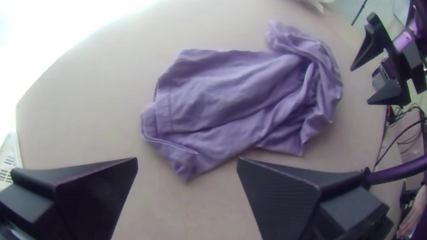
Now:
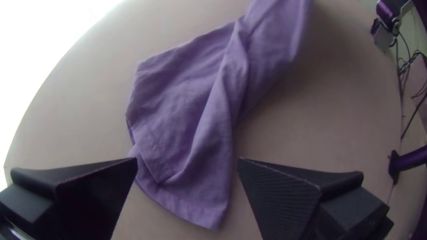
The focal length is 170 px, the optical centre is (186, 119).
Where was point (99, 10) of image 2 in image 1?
out of view
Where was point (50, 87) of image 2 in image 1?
[94, 42]
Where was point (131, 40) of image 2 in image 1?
[182, 26]
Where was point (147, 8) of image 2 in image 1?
[197, 4]
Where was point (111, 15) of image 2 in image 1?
out of view
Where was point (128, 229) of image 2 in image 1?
[153, 168]
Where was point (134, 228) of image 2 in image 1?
[159, 167]
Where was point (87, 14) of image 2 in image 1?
out of view
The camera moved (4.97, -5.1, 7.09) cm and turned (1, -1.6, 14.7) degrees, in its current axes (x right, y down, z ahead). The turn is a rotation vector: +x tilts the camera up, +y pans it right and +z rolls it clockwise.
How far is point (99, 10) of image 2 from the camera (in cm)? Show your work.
Match in image 1: out of view, so can't triangulate
Depth ≈ 38.5 cm
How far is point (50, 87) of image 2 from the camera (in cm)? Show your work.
Match in image 1: (94, 42)
Lens distortion: too large to triangulate
Depth ≈ 30.1 cm
